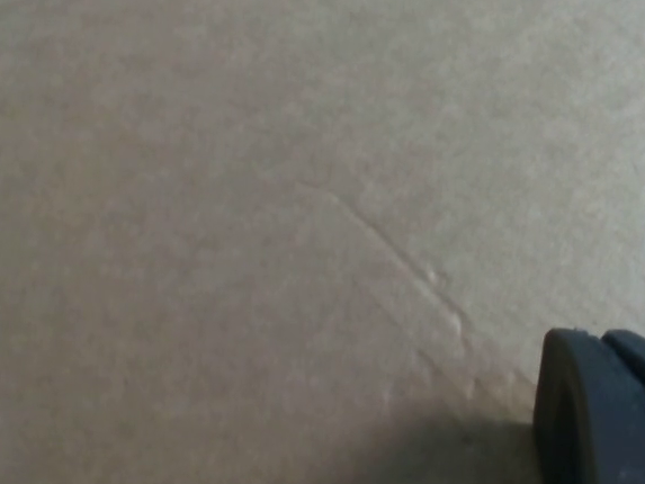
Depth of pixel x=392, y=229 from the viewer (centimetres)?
13.3
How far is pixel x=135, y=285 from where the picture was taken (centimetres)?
12.2
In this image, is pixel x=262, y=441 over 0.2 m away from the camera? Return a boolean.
False
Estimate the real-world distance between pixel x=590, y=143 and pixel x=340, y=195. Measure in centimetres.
5.7
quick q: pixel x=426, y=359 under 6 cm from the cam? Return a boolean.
False
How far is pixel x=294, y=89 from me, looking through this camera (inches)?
5.7
